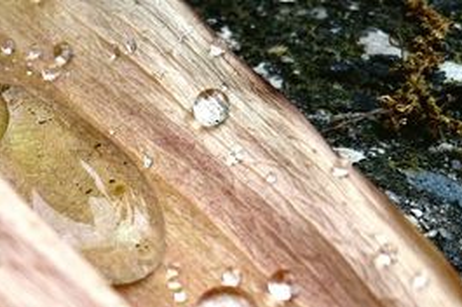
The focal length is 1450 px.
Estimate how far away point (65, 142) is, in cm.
10.6
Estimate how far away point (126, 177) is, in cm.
10.5
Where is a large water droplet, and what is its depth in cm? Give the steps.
Pixel: (82, 187)
Edges: (4, 91), (154, 267)
Size in the image = √((154 − 4)² + (267 − 91)²) = 231 px
Real size ≈ 1.7 cm
Depth = focal length × real size ÷ size in the image = 1450 × 1.7 ÷ 231 = 10.7 cm
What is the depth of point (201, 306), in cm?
9.9
